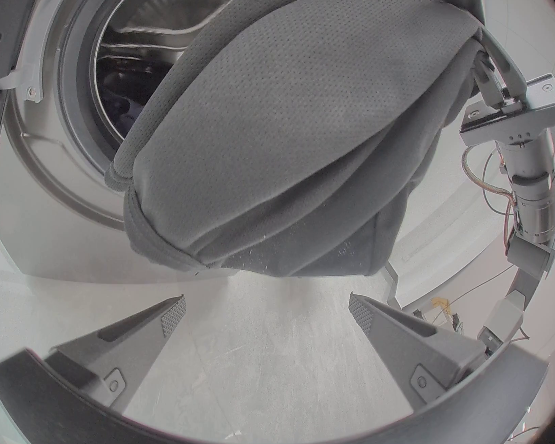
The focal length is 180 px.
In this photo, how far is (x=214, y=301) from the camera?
1.571 ft

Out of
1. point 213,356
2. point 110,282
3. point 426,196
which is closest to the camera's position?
point 110,282

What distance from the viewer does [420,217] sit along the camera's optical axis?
1.954 m

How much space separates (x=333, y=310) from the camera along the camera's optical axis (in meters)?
0.876

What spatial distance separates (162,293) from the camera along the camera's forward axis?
1.256 feet

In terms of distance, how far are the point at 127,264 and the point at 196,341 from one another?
25.4cm

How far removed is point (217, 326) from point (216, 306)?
0.061 metres

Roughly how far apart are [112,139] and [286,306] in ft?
2.382

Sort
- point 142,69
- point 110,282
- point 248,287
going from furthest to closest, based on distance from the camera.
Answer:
point 248,287
point 110,282
point 142,69

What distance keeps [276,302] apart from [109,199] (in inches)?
24.76

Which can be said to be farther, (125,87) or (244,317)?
(244,317)

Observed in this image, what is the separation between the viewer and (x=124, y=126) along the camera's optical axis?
184mm

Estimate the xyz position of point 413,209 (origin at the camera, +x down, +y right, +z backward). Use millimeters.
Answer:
(-133, 1782, -2004)

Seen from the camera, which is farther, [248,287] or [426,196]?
[426,196]

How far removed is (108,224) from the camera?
0.187 meters

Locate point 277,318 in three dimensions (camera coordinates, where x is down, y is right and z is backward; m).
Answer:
(0.352, 0.003, -0.602)

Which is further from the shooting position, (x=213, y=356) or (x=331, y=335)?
(x=331, y=335)

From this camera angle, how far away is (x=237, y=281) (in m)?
0.589

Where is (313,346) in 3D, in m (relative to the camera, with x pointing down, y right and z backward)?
(0.498, 0.152, -0.625)

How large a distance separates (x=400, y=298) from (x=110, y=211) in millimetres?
2208

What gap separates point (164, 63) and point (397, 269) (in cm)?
300.0

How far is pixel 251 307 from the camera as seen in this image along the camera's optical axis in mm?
561

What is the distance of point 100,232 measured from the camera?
0.615 ft
